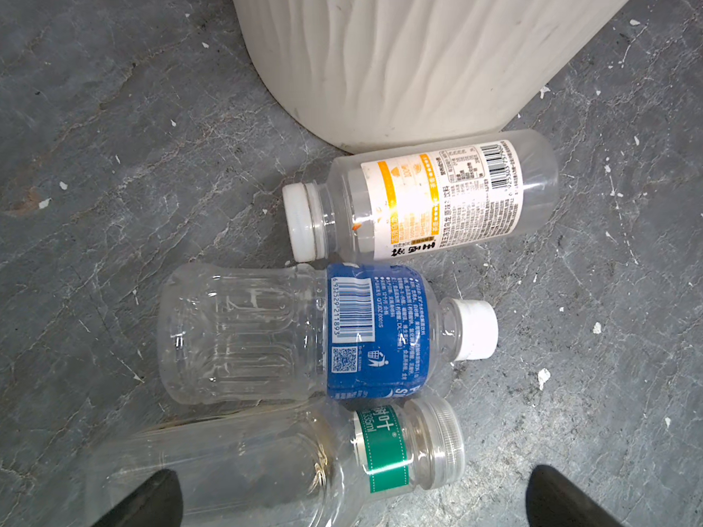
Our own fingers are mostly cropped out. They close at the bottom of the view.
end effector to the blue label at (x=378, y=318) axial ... 7.4 centimeters
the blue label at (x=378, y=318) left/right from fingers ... right: 1.2 centimeters
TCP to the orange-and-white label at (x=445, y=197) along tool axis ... 11.9 centimeters
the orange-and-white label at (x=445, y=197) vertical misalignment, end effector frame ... up: 4.6 centimeters
